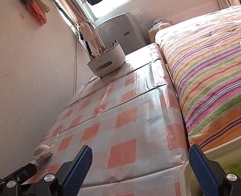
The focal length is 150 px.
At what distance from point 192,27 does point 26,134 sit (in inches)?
45.39

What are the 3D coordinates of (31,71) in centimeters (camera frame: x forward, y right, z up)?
(88.3, -62.1, 18.8)

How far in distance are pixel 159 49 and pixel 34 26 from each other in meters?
1.053

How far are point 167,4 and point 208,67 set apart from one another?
7.906ft

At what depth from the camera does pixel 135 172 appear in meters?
0.197

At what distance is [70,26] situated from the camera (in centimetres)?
152.1

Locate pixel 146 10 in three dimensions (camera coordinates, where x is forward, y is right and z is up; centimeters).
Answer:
(221.3, 38.7, 151.8)

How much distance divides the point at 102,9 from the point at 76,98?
2.299 metres

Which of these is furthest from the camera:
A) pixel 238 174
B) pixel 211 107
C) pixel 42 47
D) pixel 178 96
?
pixel 42 47

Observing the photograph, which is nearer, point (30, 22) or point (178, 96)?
point (178, 96)

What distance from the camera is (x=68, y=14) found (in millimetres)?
1459

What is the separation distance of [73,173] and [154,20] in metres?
2.650

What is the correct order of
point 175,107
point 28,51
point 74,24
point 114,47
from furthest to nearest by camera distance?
point 74,24 > point 28,51 > point 114,47 > point 175,107

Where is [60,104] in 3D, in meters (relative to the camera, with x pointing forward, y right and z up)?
(1.031, -0.446, -0.041)

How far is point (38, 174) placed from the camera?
35.5 centimetres

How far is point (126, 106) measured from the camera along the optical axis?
0.388 m

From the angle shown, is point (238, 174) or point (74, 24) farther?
point (74, 24)

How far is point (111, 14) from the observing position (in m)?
2.370

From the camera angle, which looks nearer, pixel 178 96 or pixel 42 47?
pixel 178 96

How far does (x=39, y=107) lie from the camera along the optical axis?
853 millimetres

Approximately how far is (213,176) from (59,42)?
4.859 ft

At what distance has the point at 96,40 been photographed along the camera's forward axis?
5.634 feet

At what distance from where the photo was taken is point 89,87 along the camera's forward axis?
0.824 meters
